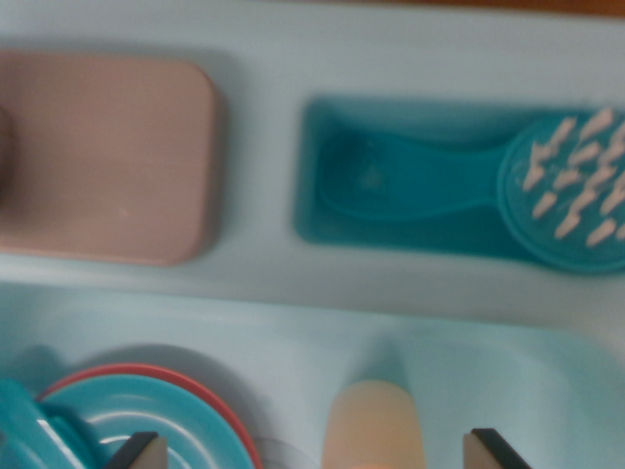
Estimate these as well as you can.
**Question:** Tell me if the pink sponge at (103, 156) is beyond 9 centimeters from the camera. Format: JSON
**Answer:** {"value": true}

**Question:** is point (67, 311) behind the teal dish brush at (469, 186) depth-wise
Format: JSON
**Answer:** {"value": true}

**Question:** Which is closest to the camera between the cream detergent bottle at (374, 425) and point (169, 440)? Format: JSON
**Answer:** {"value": "cream detergent bottle at (374, 425)"}

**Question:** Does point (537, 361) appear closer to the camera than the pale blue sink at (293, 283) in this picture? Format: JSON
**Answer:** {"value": false}

